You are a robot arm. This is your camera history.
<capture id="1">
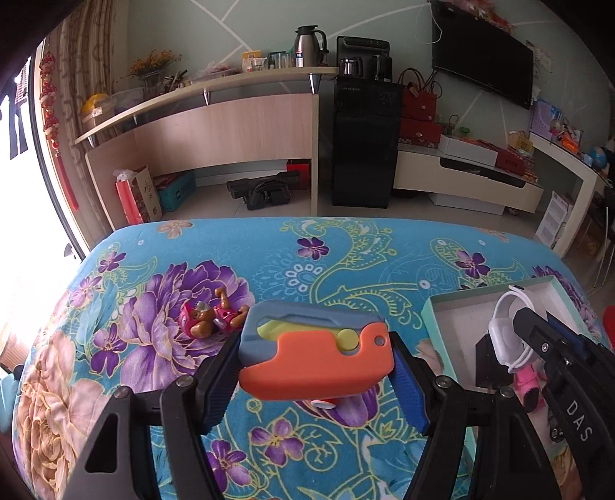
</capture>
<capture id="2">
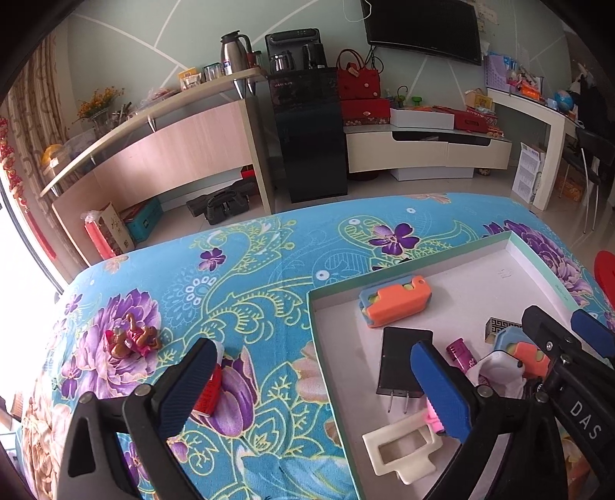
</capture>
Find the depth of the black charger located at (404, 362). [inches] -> 6.2 inches
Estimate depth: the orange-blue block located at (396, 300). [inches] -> 8.1 inches
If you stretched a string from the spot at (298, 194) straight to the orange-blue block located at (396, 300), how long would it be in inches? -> 44.1 inches
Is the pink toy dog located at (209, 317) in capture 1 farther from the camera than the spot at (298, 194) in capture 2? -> no
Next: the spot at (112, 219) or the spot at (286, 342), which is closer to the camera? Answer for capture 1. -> the spot at (286, 342)
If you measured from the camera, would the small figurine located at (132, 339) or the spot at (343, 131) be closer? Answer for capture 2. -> the small figurine located at (132, 339)
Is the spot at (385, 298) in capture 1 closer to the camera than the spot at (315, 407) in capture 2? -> no
